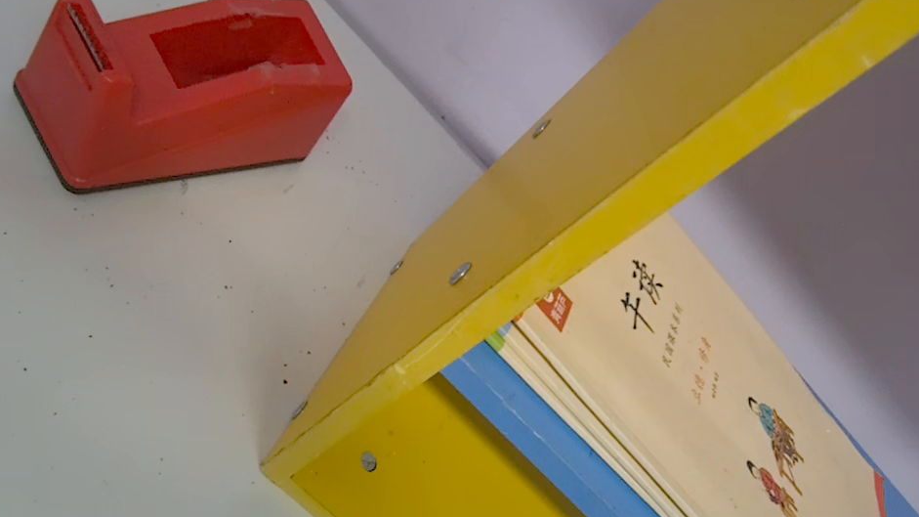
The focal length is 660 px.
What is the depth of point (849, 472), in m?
0.369
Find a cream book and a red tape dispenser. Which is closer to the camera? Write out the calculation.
Cream book: pixel (648, 357), depth ~ 28.5 cm
Red tape dispenser: pixel (199, 88), depth ~ 31.5 cm
Compare the depths: 28.5 < 31.5
Answer: cream book
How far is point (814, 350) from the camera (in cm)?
58.2
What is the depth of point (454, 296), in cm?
23.9
